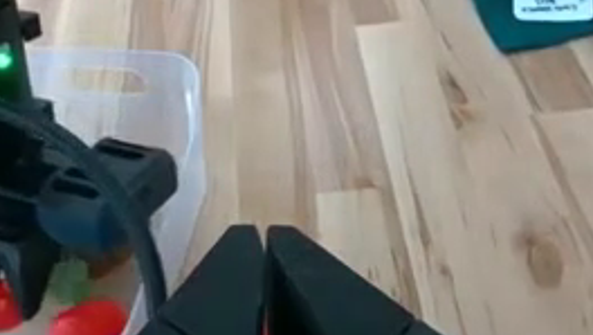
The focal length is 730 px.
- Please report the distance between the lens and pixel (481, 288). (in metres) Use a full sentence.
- From the look of it, pixel (481, 288) is 0.384m from the camera.
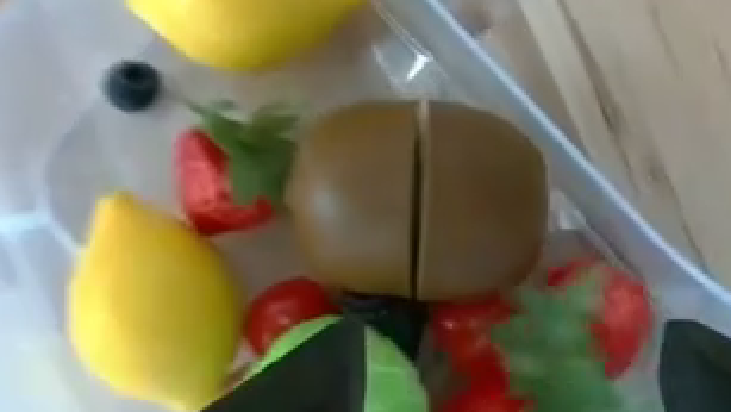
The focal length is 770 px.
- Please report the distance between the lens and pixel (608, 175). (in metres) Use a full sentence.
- From the look of it, pixel (608, 175) is 0.214m from the camera.
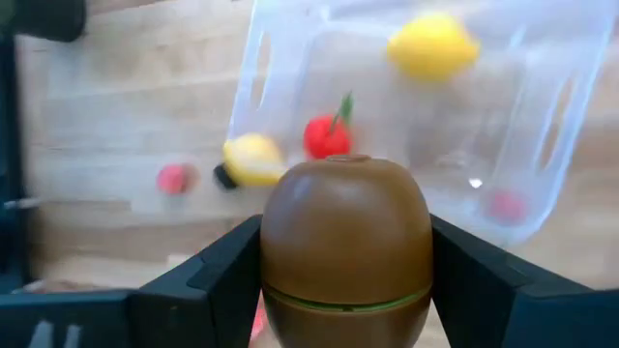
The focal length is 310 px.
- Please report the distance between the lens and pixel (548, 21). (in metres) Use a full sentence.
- From the look of it, pixel (548, 21) is 0.233m from the camera.
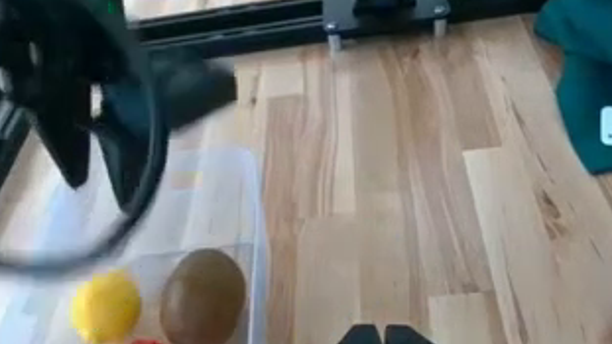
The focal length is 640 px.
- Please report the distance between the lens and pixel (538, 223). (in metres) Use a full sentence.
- From the look of it, pixel (538, 223) is 0.447m from the camera.
